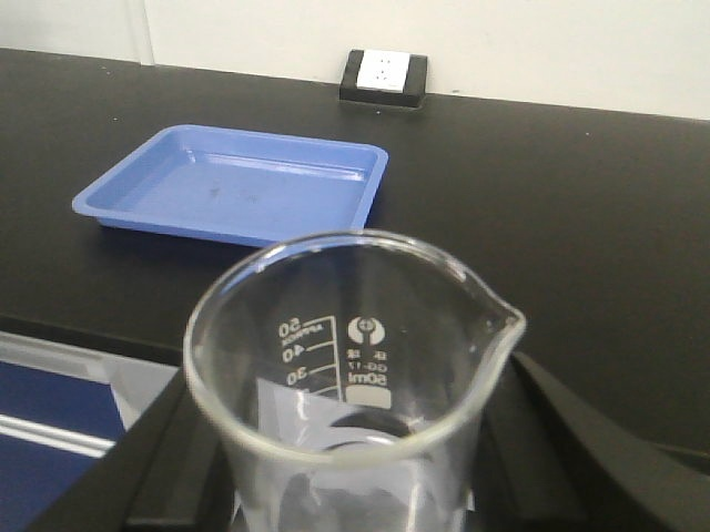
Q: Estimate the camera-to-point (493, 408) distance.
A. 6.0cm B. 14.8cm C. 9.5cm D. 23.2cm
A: C
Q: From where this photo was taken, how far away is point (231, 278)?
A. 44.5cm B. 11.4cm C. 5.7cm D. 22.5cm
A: B
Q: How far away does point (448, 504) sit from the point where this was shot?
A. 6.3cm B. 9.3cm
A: B
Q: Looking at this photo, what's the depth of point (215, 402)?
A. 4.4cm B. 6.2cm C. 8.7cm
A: C
